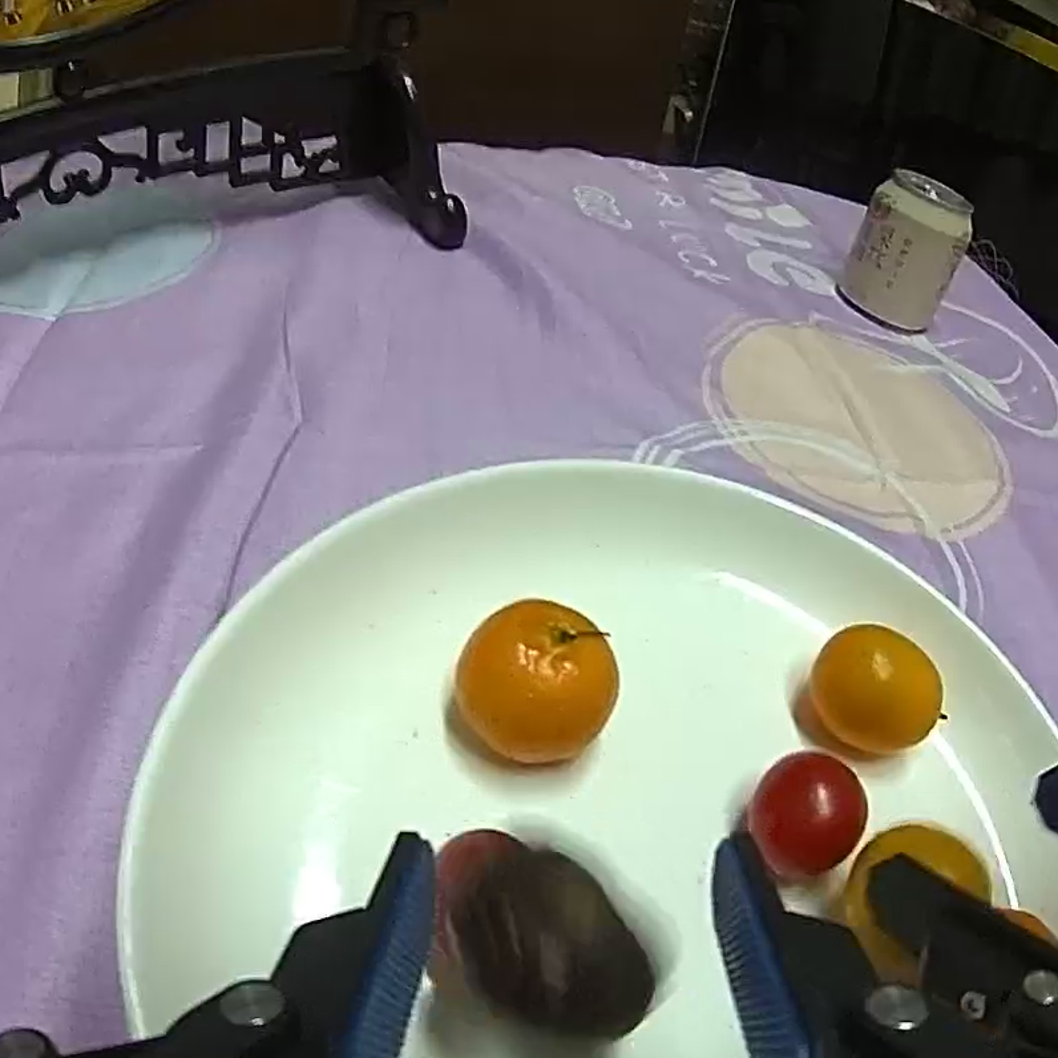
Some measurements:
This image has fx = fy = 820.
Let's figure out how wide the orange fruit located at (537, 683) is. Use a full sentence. The width of the orange fruit located at (537, 683) is 3.9 centimeters.
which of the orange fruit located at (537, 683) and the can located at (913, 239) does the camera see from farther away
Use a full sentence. Comparing the orange fruit located at (537, 683) with the can located at (913, 239), the object at greater depth is the can.
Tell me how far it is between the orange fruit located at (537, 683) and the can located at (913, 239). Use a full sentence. The straight-line distance between the orange fruit located at (537, 683) and the can located at (913, 239) is 38.3 centimeters.
